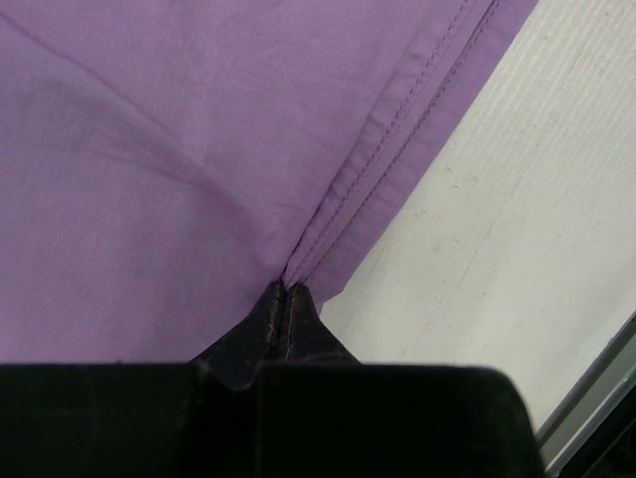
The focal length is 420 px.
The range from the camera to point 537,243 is 16.7 cm.
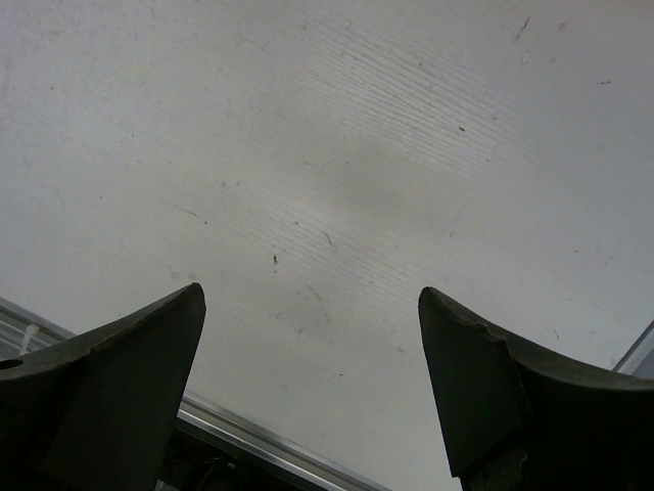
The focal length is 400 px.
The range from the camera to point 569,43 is 25.1 cm.
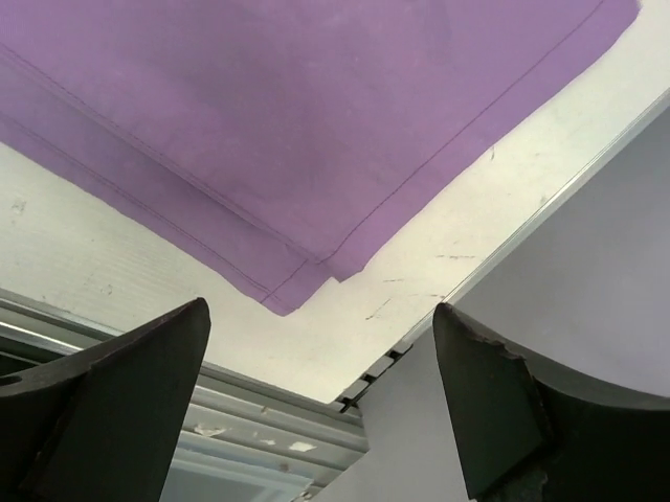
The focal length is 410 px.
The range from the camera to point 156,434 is 10.4 cm.
